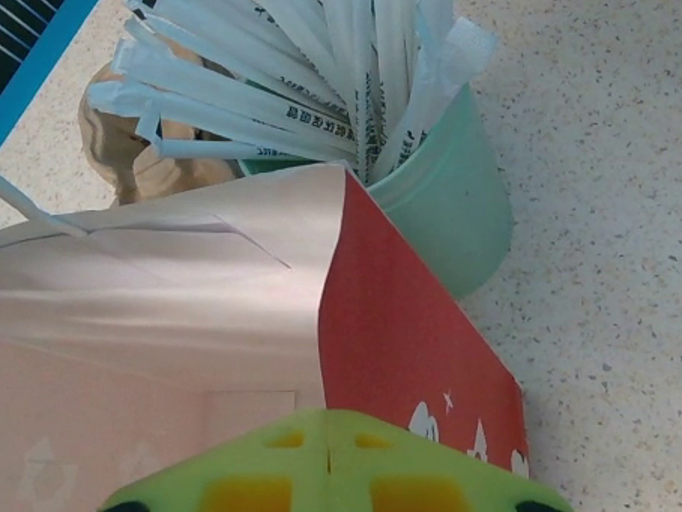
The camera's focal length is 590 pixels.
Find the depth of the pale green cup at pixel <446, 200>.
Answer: 26.3 cm
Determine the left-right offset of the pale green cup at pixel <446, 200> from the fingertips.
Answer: 5.4 cm to the right
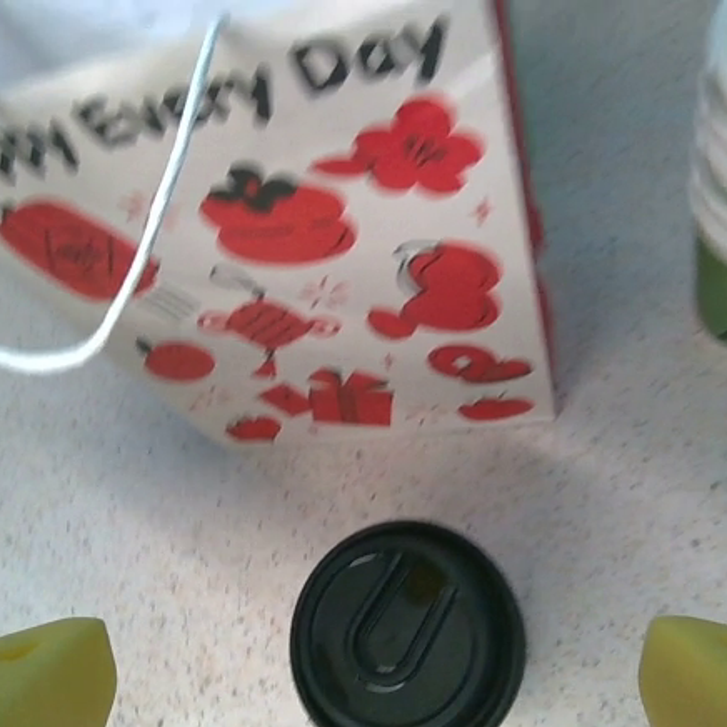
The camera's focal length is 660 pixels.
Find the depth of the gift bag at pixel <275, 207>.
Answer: 22.6 cm
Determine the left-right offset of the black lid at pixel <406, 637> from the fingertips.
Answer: 1.2 cm to the right
